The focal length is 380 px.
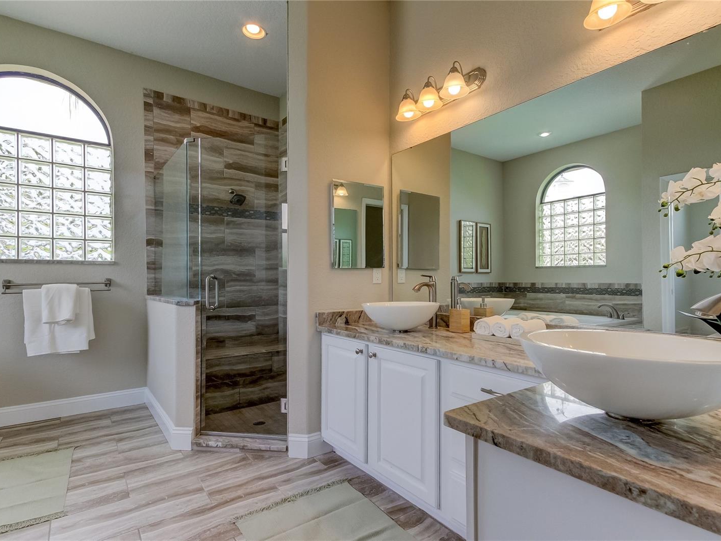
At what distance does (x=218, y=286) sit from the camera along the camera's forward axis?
3.03m

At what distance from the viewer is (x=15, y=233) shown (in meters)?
2.98

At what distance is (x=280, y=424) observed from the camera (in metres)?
2.74

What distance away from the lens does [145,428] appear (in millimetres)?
2890

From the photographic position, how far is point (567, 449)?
62cm

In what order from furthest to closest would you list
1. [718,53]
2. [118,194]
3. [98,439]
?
1. [118,194]
2. [98,439]
3. [718,53]

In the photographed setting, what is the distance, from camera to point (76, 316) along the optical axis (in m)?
3.01

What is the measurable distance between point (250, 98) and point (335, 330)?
2.93 metres

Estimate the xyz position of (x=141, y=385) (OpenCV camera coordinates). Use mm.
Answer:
(-1971, 1042, 3460)

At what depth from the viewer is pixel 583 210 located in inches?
66.0

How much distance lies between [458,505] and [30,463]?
2528 millimetres

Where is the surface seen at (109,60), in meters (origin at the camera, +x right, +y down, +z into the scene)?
(-2.17, -1.81, 3.32)

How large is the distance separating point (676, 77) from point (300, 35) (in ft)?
6.47

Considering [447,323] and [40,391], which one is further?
[40,391]

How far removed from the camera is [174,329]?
2650 mm

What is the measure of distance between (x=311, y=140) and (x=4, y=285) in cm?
258

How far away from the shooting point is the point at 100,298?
3.25 m

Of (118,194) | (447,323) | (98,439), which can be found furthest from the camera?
(118,194)

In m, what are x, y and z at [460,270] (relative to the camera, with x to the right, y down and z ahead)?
(0.59, 0.00, 2.23)

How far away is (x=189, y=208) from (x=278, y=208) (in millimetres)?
692

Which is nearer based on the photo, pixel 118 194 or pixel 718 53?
pixel 718 53

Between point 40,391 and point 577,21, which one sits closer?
point 577,21

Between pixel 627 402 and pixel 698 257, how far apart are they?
2.57 feet
